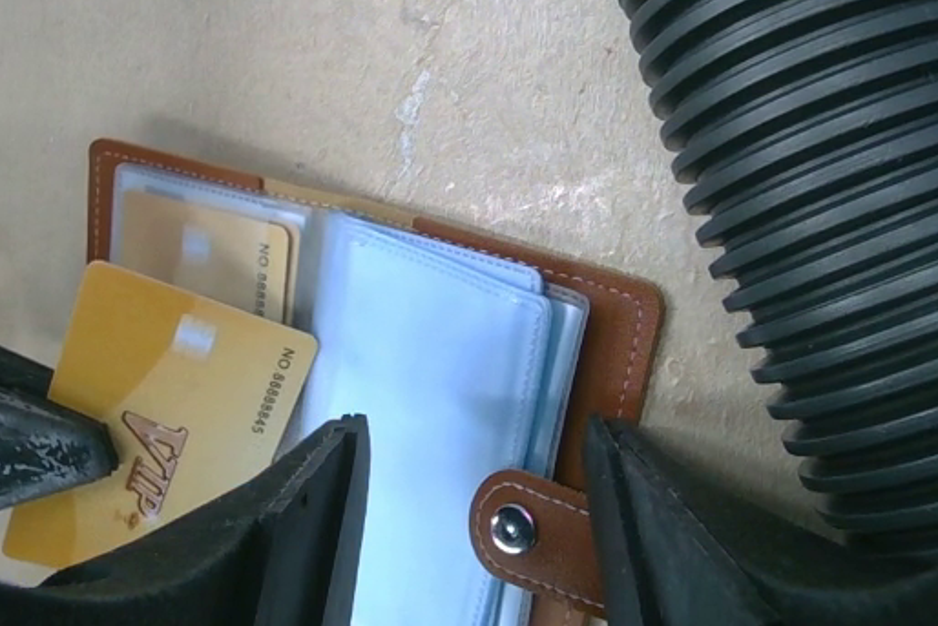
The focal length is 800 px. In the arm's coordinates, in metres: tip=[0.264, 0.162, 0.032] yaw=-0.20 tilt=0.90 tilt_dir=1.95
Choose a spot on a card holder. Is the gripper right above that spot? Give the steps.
Card holder: pixel (557, 572)
Spot straight below the gripper: (509, 393)
Error right in the picture ≈ 0.013 m
Error up in the picture ≈ -0.032 m
Picture right, in the arm's axes = (cos(yaw), sin(yaw)) = (cos(-0.20), sin(-0.20)) = (0.980, -0.199)
Picture up, in the arm's axes = (-sin(yaw), cos(yaw)) = (0.199, 0.980)
Move = error right × picture right + error up × picture up = 0.013 × (0.980, -0.199) + (-0.032) × (0.199, 0.980) = (0.006, -0.034) m
Goal = tip + move = (0.264, 0.162) + (0.006, -0.034) = (0.270, 0.128) m
Length of the move = √(0.006² + (-0.034)²) = 0.035 m
Lined up (within 0.02 m)? 0.035 ≥ 0.02, so no
